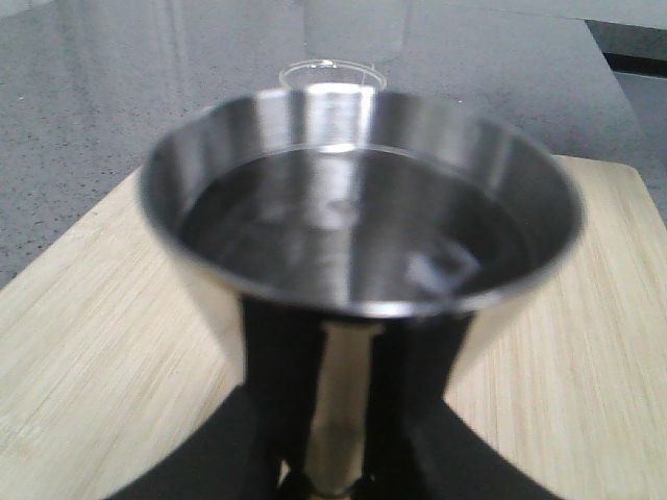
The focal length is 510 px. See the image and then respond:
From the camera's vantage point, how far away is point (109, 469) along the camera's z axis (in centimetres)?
14.9

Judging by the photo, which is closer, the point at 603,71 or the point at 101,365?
the point at 101,365

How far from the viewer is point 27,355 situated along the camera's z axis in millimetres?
179

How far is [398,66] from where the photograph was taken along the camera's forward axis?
0.497 meters

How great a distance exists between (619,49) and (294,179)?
29.36 inches

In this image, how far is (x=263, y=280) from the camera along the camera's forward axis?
10.0cm

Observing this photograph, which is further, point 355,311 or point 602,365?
point 602,365

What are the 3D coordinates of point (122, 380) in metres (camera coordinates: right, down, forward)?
(-0.071, 0.051, 0.174)

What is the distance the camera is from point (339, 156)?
10.7 centimetres

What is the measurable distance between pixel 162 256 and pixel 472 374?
138mm

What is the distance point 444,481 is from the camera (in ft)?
0.201

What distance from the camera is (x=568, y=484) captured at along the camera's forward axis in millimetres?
154

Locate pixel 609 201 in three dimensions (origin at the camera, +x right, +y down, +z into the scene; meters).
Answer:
(0.150, -0.015, 0.282)

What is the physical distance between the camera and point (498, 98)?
0.445 meters

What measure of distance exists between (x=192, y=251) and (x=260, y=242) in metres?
0.016

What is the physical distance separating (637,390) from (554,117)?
11.33 inches

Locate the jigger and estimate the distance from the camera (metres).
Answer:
(360, 223), 0.106 metres

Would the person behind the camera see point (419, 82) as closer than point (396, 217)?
No
